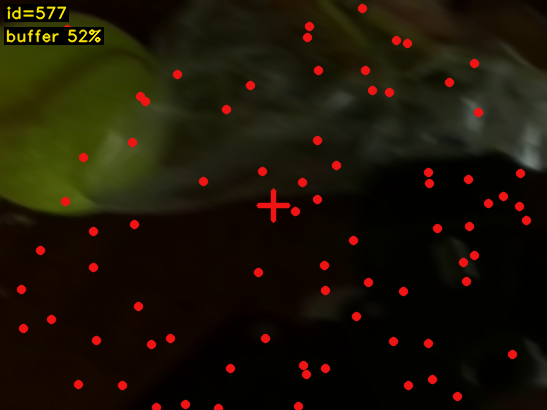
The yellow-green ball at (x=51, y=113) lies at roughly 21.8 centimetres from the camera.
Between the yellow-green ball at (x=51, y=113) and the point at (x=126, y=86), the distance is 2.2 centimetres.
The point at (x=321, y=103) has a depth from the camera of 20.7 centimetres.
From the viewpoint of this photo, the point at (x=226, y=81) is 21.8 centimetres away.
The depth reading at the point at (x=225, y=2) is 23.0 centimetres.
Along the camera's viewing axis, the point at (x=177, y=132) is 21.9 centimetres out.
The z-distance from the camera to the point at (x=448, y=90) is 20.1 centimetres.
